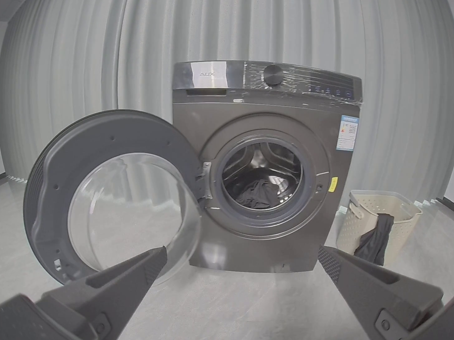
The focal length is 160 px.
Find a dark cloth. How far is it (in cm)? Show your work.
Pixel: (261, 193)
Edges: (239, 194), (277, 194)
Size in the image = 277 - 239 = 38 px
Real size: about 17.3 cm
Depth = focal length * real size / size in the image = 160 * 17.3 / 38 = 72.8 cm
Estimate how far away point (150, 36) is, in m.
0.77
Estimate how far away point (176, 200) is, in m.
0.40
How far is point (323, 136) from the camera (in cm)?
45.3
